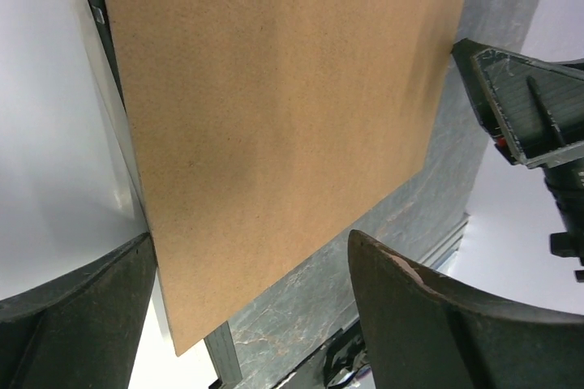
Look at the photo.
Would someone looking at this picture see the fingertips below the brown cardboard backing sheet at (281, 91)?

Yes.

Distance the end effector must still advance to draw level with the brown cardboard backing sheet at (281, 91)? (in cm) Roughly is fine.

The brown cardboard backing sheet at (281, 91): 7 cm.

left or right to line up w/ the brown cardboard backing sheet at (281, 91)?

The brown cardboard backing sheet at (281, 91)? right.

